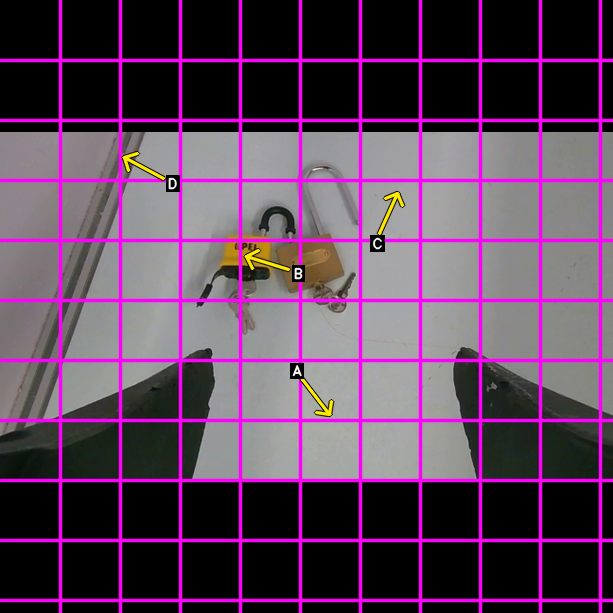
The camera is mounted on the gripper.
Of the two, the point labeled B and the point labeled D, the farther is the point labeled D.
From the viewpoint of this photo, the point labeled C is 42.5 centimeters away.
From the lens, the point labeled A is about 37.5 centimeters away.
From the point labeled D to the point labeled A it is 36.1 centimeters.
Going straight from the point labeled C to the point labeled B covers 17.1 centimeters.
